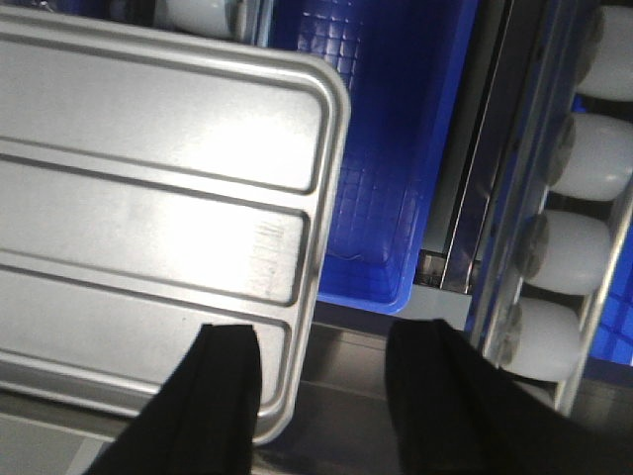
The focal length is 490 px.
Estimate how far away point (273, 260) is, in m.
0.164
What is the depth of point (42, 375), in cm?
17.9
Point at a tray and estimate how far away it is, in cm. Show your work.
Position in the image: (148, 199)
Edge pixels: (117, 413), (179, 34)
Apparent size = sqrt((179 - 117)^2 + (413 - 34)^2) = 384 px
Physical size ≈ 13.2 cm
Distance from the camera = focal length * physical size / apparent size = 490 * 13.2 / 384 = 16.8 cm
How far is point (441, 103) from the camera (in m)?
0.406
